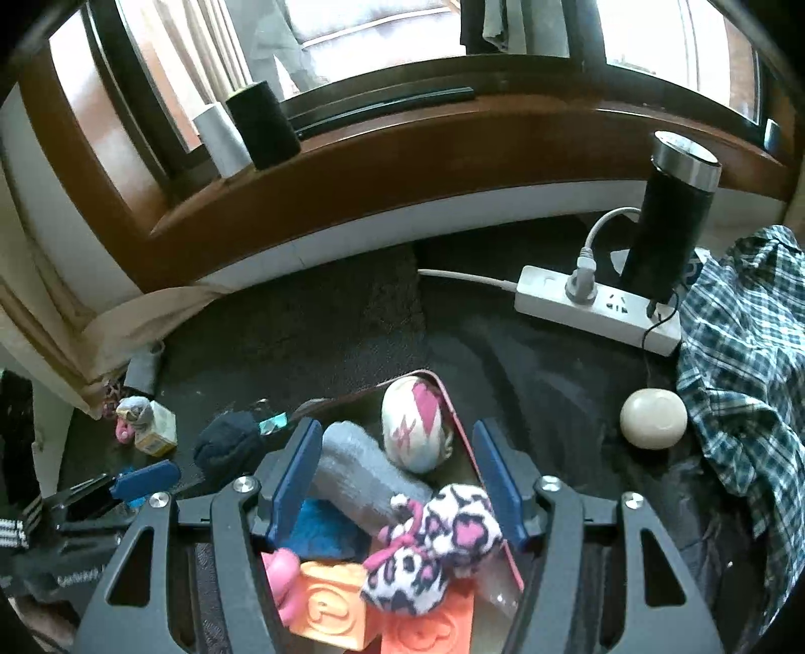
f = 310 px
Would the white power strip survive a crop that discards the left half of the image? Yes.
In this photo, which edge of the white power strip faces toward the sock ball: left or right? Left.
